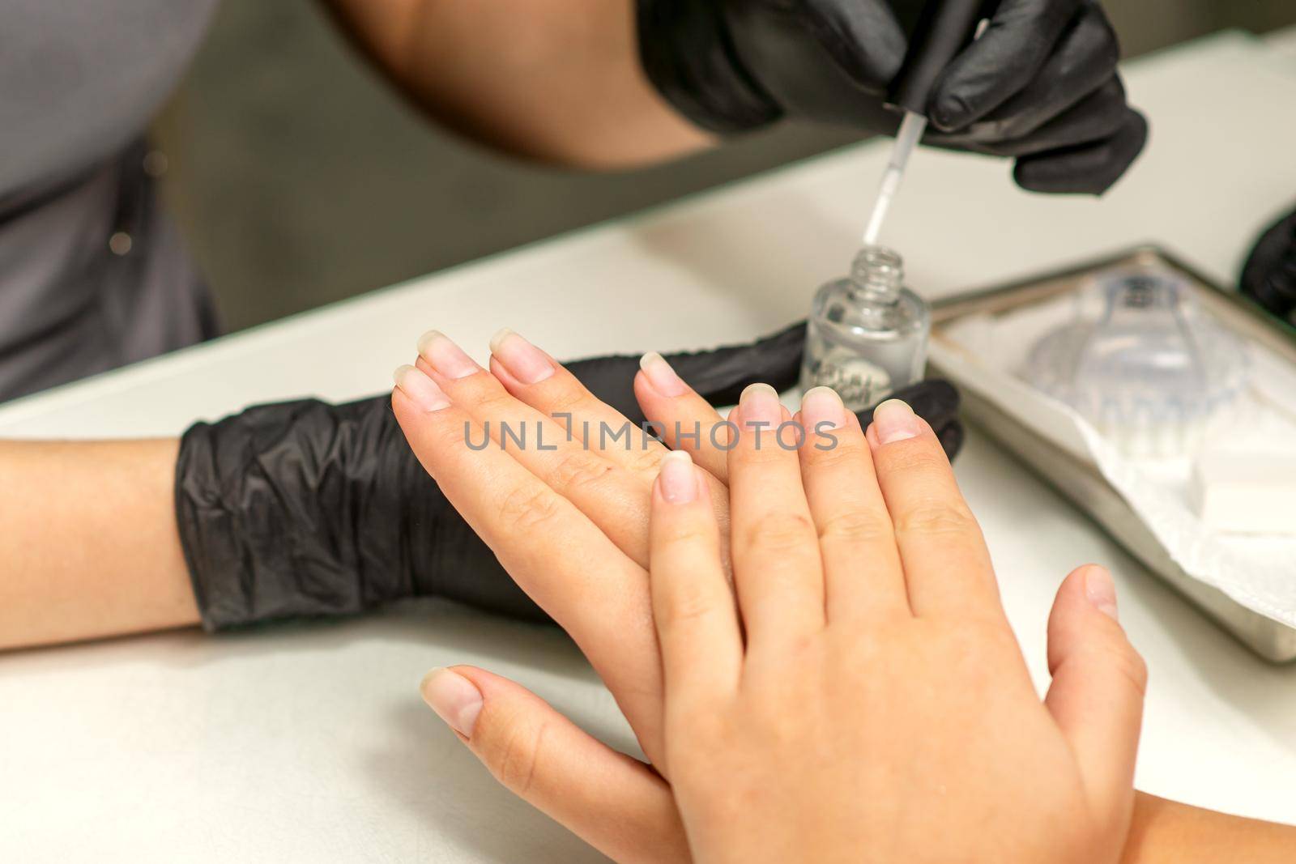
Question: Would you say the spot at pixel 352,364 or the glass nail polish bottle at 866,332 is farther from the camera?
Answer: the spot at pixel 352,364

Question: What depth does the camera see the black nitrile glove at 382,505 at (centimeters)?
Answer: 44.2 cm

Question: How much distance separates the camera from the spot at pixel 11,312 (centimeters)?
Answer: 53.1 cm

